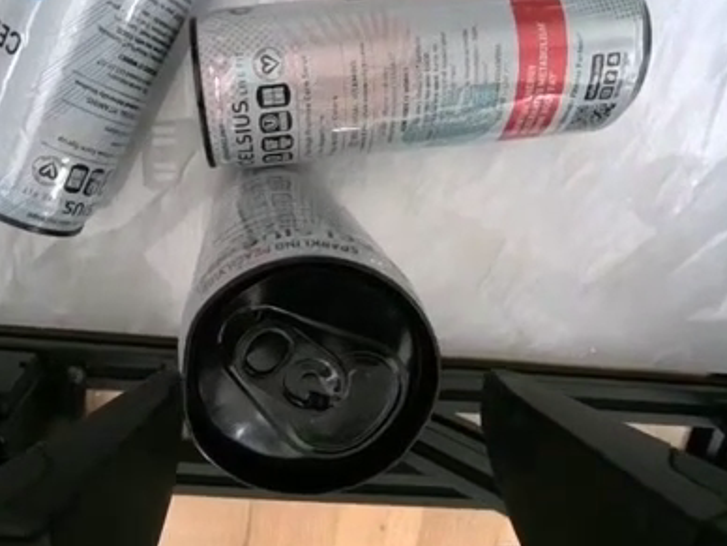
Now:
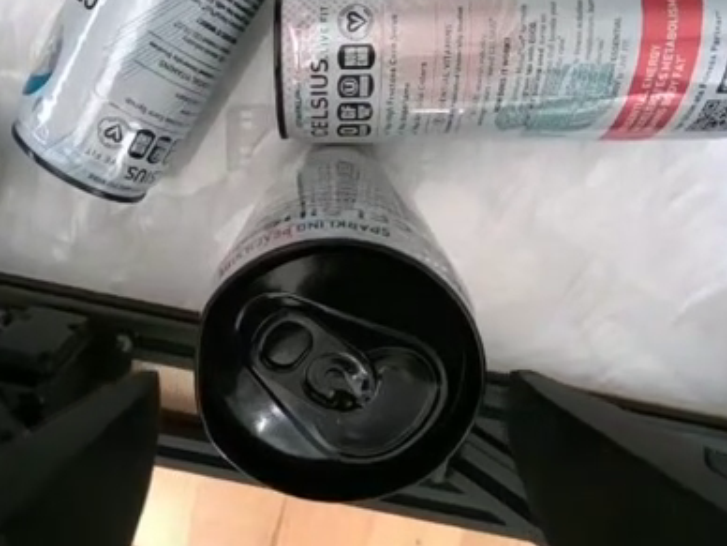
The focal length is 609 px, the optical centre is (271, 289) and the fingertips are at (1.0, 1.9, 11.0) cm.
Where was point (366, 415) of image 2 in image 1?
[337, 413]
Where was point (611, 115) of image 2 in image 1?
[503, 119]
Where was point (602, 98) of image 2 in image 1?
[493, 105]
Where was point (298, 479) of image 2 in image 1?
[277, 477]
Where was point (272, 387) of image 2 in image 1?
[255, 394]
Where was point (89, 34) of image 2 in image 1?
[13, 77]
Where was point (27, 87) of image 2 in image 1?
out of view
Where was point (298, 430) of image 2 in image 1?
[276, 432]
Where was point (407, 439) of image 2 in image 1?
[374, 432]
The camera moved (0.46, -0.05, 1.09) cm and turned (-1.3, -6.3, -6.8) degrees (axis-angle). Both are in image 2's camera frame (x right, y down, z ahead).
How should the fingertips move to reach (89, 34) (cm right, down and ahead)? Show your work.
Same point in image 1: (13, 77)
Lens distortion: small
With the camera's turn undone = (13, 77) rotated by (1.3, 6.3, 6.8) degrees = (113, 45)
Parallax in x = 113 − 89 = 24 px
Pixels from centre = 113 − 271 = -158 px
Depth = (focal length × move right − pixels from centre × move ahead) / parallax = (609 × 0.46 − (-158) × 1.09) / 24 = (280.14 − (-172.22)) / 24 = 452.36 / 24 = 18.8 cm
Right of the camera = (x − centre x) × depth / focal length = (89 − 271) × 18.8 / 609 = -5.6 cm
Down from the camera = (y − centre y) × depth / focal length = (34 − 289) × 18.8 / 609 = -7.9 cm
From the fingertips = (right, down, depth) − fingertips = (-5.6, -7.9, 18.8) − (1.0, 1.9, 11.0) = (-6.6, -9.8, 7.8) cm
Between the fingers? no
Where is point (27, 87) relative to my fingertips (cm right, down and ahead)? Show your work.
Same point in image 1: out of view, so can't triangulate
Depth ≈ 20.4 cm
Right of the camera = (x − centre x) × depth / focal length = (27 − 271) × 20.4 / 609 = -8.2 cm
Down from the camera = (y − centre y) × depth / focal length = (87 − 289) × 20.4 / 609 = -6.8 cm
From the fingertips = (right, down, depth) − fingertips = (-8.2, -6.8, 20.4) − (1.0, 1.9, 11.0) = (-9.2, -8.7, 9.4) cm
Between the fingers? no
